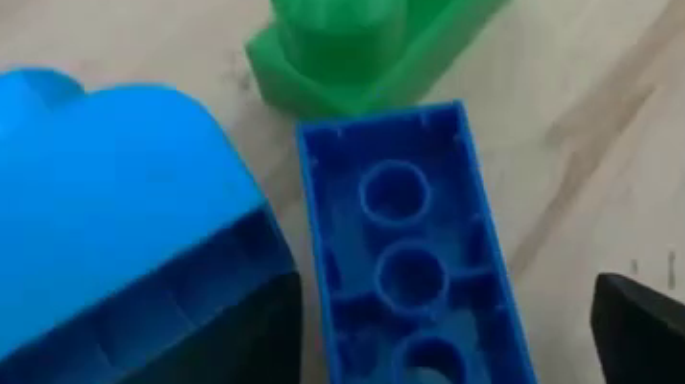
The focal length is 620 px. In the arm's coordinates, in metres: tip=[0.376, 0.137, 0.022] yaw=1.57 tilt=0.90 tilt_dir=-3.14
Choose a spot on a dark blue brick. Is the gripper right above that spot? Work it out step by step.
Dark blue brick: at (421, 296)
Spot straight below the gripper: (455, 300)
Error right in the picture ≈ -0.006 m
Error up in the picture ≈ -0.001 m
Picture right, in the arm's axes = (cos(yaw), sin(yaw)) = (cos(1.57), sin(1.57)) = (0.001, 1.000)
Picture up, in the arm's axes = (-sin(yaw), cos(yaw)) = (-1.000, 0.001)
Move = error right × picture right + error up × picture up = -0.006 × (0.001, 1.000) + (-0.001) × (-1.000, 0.001) = (0.001, -0.006) m
New position = tip + move = (0.376, 0.137) + (0.001, -0.006) = (0.377, 0.131) m
Length of the move = √(0.001² + (-0.006)²) = 0.006 m
Lined up (within 0.02 m)? 0.006 < 0.02, so yes
